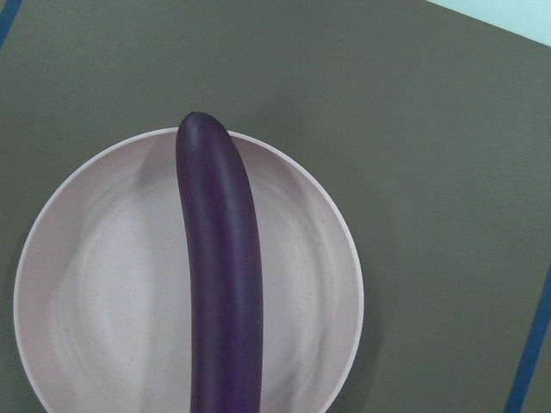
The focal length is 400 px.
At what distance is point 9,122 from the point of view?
26.7 cm

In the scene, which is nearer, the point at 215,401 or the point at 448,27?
the point at 215,401

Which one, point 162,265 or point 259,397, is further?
point 162,265

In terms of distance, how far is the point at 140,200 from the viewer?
256mm

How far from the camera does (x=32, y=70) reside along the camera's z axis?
27.0cm

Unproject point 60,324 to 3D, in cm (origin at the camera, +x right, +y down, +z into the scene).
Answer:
(-13.1, 7.1, 24.4)

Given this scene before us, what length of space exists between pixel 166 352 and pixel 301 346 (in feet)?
0.279

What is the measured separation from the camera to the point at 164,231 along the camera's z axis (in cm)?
25.7

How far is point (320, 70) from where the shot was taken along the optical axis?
269mm

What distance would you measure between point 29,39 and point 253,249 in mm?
216

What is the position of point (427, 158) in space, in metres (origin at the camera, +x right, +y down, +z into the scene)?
(0.100, -0.033, 0.263)

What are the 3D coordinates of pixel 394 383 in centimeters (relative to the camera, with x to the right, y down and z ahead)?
(7.5, 11.1, 25.2)

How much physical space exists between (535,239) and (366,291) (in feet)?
0.378

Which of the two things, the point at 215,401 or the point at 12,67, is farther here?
the point at 12,67

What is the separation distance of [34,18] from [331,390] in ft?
1.013

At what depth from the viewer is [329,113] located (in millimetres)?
266

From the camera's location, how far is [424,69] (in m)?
0.268

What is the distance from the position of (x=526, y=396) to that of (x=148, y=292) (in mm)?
248

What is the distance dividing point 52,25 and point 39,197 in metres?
0.119

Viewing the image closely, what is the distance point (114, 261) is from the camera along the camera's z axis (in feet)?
0.835

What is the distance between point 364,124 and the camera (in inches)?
10.44
